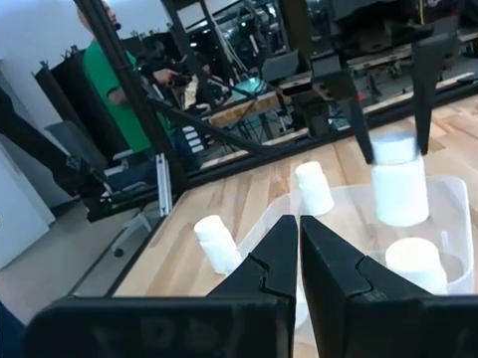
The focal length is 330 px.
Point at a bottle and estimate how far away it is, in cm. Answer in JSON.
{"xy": [399, 187], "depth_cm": 25.0}
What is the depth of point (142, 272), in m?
0.51
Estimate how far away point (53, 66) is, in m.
3.67
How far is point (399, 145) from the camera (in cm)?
24.3
